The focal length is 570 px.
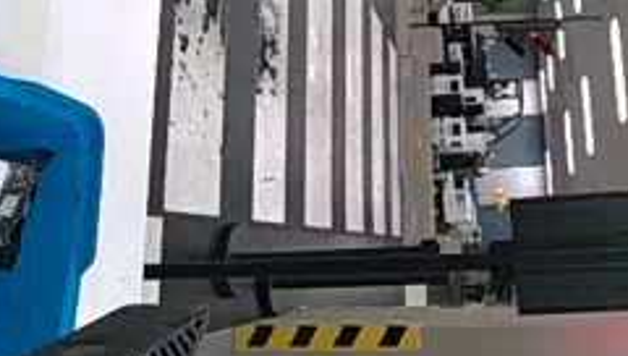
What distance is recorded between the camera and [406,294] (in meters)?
6.892

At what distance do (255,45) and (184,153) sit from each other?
845 mm

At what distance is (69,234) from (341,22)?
413.8cm

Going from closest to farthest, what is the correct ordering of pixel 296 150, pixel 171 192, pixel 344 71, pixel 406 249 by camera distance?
pixel 171 192 < pixel 406 249 < pixel 296 150 < pixel 344 71

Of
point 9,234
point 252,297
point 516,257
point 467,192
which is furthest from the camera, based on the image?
point 467,192

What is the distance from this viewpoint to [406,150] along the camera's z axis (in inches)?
288.65

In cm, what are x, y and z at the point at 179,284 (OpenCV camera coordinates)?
(-47.1, 37.8, 220.1)

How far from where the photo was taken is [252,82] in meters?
2.802

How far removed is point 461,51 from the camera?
9.838 metres

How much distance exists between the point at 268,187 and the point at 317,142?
852 millimetres

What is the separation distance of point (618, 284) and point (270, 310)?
1.776 m

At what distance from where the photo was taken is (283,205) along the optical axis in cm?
317.1

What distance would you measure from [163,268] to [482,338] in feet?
4.053

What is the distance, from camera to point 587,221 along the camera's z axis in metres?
1.531

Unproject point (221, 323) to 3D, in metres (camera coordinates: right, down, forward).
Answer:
(-0.362, 0.587, 2.463)

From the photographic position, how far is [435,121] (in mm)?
9727

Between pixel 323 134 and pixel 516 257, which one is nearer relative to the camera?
pixel 516 257

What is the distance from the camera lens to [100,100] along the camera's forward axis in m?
0.597

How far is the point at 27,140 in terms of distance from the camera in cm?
46.0

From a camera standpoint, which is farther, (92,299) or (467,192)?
(467,192)

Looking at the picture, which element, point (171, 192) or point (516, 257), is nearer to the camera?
point (516, 257)

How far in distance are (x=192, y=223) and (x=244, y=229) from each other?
0.413m

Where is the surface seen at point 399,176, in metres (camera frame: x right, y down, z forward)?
(1.040, -0.017, 6.850)
